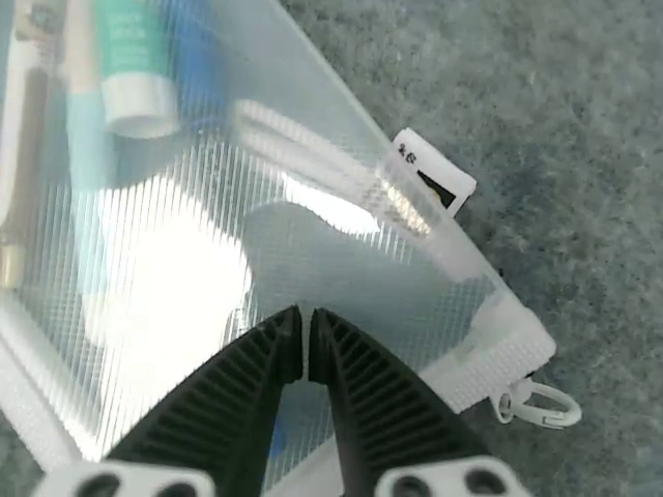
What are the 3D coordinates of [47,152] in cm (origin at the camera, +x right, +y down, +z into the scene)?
(-9.4, -3.1, 14.9)

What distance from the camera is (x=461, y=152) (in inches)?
6.46

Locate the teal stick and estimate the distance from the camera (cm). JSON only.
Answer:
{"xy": [130, 52], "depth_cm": 13.6}

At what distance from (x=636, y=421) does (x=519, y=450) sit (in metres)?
0.04

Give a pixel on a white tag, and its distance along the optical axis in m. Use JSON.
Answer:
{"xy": [435, 177], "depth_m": 0.161}

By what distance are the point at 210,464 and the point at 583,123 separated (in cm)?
16.3

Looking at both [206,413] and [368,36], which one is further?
[368,36]

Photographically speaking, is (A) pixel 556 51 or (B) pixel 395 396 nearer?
(B) pixel 395 396

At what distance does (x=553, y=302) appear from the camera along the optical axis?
6.37 inches

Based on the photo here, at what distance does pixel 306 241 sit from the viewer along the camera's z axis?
0.484ft

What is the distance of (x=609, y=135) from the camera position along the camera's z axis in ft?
0.56

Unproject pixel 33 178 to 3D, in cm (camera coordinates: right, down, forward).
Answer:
(-10.0, -2.3, 15.3)

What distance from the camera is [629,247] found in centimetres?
16.6

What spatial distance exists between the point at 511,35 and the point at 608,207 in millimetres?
71

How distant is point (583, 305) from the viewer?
163 millimetres

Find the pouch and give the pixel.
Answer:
(185, 259)

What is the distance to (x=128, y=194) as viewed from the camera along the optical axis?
5.80 inches

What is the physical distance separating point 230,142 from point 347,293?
0.06m

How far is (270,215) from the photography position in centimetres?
14.9
